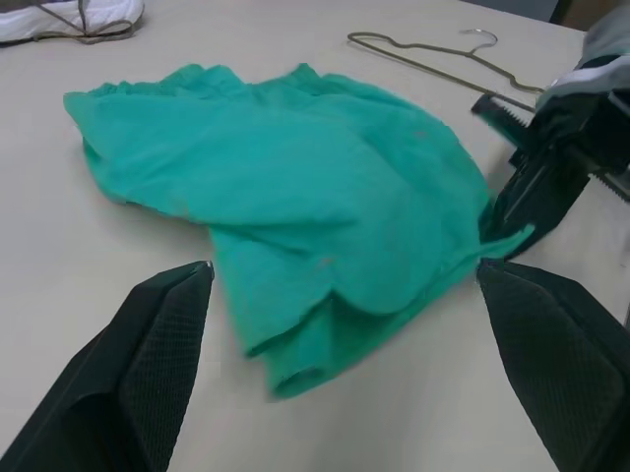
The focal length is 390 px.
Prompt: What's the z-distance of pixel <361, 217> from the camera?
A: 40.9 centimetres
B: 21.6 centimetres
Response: B: 21.6 centimetres

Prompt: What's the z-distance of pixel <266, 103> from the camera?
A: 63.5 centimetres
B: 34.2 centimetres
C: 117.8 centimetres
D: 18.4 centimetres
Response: B: 34.2 centimetres

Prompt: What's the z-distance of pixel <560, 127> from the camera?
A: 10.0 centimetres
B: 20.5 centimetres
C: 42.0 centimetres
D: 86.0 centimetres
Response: B: 20.5 centimetres

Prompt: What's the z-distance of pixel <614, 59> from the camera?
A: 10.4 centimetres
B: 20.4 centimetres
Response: B: 20.4 centimetres

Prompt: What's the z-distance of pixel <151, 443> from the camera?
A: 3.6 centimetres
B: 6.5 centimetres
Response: B: 6.5 centimetres

